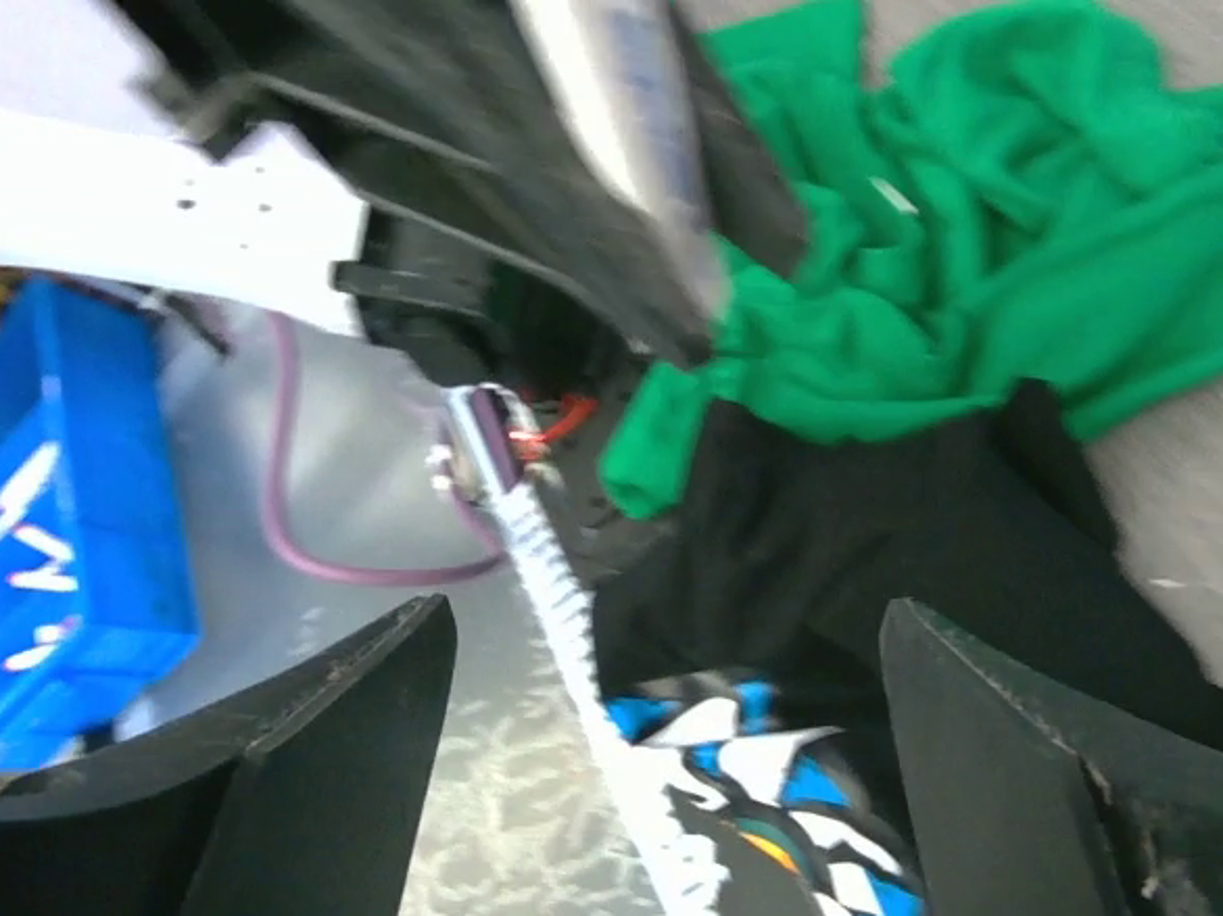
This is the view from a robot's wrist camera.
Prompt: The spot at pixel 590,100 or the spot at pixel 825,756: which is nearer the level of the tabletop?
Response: The spot at pixel 825,756.

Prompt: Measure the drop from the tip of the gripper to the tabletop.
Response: Around 235 mm.

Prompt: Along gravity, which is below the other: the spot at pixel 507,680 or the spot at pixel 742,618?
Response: The spot at pixel 507,680.

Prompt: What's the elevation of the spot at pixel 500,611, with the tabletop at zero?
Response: Around 0 mm.

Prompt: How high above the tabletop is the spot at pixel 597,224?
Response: Around 280 mm.

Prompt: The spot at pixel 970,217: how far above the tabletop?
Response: Around 28 mm.

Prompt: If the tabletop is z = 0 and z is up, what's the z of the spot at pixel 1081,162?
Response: Around 32 mm.

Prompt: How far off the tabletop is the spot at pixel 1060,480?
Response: Around 46 mm.

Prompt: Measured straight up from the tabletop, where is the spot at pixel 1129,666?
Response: Around 51 mm.

